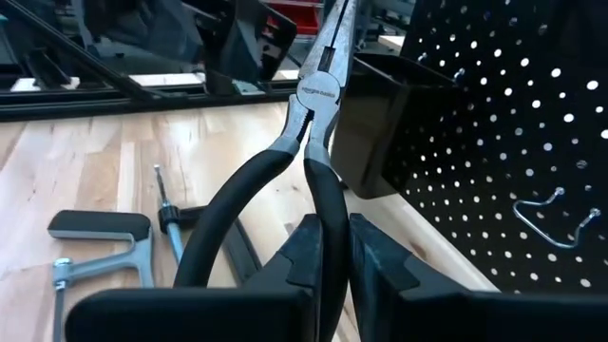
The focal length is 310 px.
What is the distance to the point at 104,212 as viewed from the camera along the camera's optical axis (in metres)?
0.324

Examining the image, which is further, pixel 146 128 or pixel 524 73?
pixel 146 128

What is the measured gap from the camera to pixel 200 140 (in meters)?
0.491

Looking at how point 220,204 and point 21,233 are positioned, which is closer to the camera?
point 220,204

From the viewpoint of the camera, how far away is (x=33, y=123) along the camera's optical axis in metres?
0.474

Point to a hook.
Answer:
[544,234]

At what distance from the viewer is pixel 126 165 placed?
1.377ft

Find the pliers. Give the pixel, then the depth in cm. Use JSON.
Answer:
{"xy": [309, 113], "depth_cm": 11.5}

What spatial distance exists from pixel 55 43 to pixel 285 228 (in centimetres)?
43.7

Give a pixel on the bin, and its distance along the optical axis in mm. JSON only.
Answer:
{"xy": [380, 123], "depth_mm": 284}

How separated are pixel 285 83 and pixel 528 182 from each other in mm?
521

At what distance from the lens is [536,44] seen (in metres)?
0.241

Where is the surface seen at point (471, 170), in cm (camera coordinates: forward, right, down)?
(30.6, 16.6, -0.3)

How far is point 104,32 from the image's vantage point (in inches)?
6.63

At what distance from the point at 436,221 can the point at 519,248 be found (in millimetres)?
90

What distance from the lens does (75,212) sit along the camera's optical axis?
31.9 centimetres

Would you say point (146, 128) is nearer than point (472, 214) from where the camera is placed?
No

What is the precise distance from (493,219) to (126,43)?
0.326 meters

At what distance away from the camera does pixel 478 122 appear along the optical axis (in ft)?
0.962

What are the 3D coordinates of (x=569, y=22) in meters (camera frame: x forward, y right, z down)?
(0.222, 0.192, -0.110)
